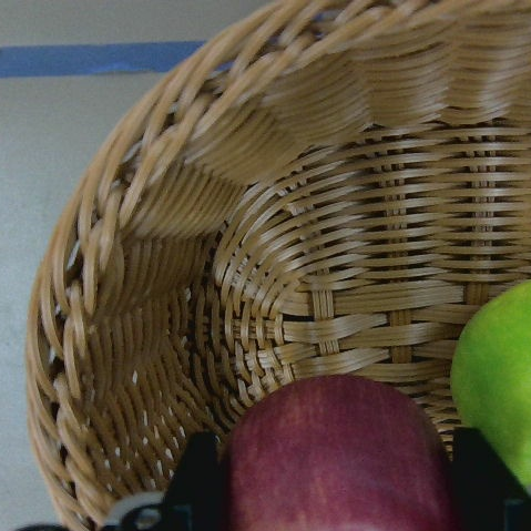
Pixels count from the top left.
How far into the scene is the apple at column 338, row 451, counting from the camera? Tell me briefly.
The depth is 0.133 m.
